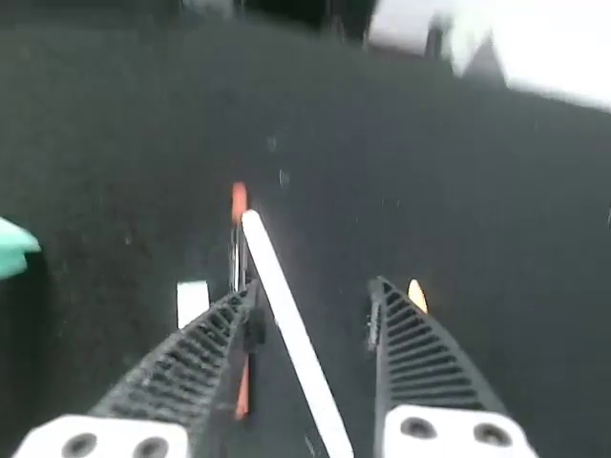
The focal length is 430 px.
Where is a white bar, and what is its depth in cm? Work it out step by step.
Position in the image: (327, 419)
Endpoints: (284, 340), (305, 332)
Apparent size = √((305 − 284)² + (340 − 332)²) = 22 px
Real size ≈ 1.2 cm
Depth = focal length × real size / apparent size = 430 × 1.2 / 22 = 23.5 cm
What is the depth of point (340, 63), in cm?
35.7
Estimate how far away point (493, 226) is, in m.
0.292
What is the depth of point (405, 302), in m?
0.112
